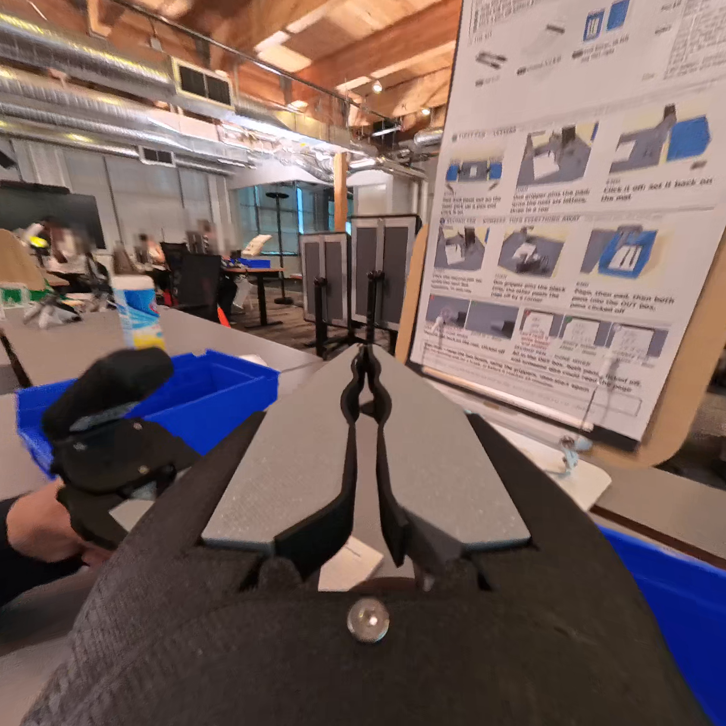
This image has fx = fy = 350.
Tell me which of the instruction board seen at (580, 214) and the surface at (309, 436) is more distant from the lens.
[A] the instruction board seen at (580, 214)
[B] the surface at (309, 436)
A
How far is the surface at (542, 524) from where the picture was taken?
[A] 6.5 cm
[B] 2.0 cm
[C] 11.6 cm
[D] 3.6 cm
A
The surface at (639, 67) farther than the surface at (586, 677) by?
[A] 52.7 cm
[B] 26.7 cm
[C] 18.9 cm
[D] 37.5 cm
B
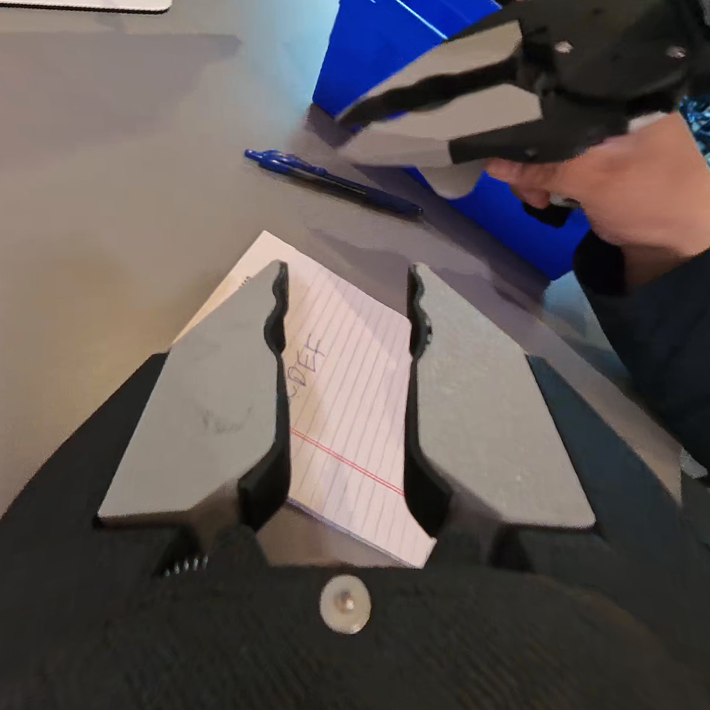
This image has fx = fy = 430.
Tell me which of the white lined paper notepad seen at (353, 391) and the slim blue plastic pen seen at (331, 180) is more distant from the lens.
[A] the slim blue plastic pen
[B] the white lined paper notepad
A
How far is the blue plastic bin seen at (386, 37) from where the picture was taken?
[A] 111.7 cm
[B] 223.7 cm
[C] 27.8 cm
[D] 55.8 cm
C
The surface at (348, 57) farther than the grey counter seen at (32, 180) by?
[A] 19.1 cm
[B] 10.4 cm
B
